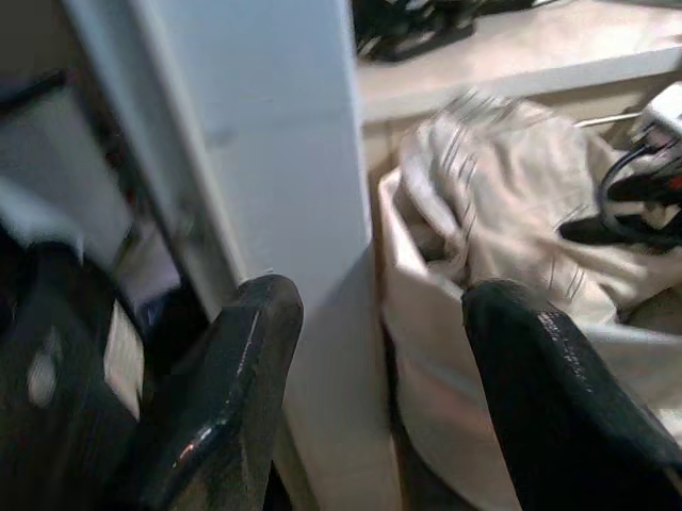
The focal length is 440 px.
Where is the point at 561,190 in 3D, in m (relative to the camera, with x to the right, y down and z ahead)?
(0.252, -0.077, 0.503)

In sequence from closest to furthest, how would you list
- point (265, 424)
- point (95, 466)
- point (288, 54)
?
point (265, 424) < point (95, 466) < point (288, 54)

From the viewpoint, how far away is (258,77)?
0.31 meters

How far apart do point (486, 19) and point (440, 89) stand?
0.38 meters

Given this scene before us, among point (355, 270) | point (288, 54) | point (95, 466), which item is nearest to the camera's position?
point (95, 466)

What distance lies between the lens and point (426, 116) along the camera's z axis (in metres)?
0.58

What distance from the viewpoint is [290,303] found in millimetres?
92

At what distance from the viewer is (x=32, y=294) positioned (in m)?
0.23

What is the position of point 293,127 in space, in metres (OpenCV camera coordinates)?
(-0.040, -0.100, 0.335)

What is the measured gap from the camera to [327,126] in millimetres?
339

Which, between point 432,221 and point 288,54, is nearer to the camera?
point 288,54

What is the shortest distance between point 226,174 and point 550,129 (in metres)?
0.39

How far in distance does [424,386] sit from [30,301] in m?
0.31

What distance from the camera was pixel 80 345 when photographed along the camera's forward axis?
24.9 centimetres

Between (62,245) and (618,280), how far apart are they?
0.46m

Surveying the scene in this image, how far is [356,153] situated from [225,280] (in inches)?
6.67

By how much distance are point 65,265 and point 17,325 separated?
0.06 metres

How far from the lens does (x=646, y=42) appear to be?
58.5cm

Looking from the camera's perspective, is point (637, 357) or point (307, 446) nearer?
point (637, 357)

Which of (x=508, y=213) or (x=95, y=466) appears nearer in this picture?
(x=95, y=466)

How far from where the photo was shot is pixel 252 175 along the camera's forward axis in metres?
0.35

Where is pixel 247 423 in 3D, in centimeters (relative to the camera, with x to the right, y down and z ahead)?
(-1.4, 2.4, 6.3)

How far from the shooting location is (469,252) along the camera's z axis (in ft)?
1.41
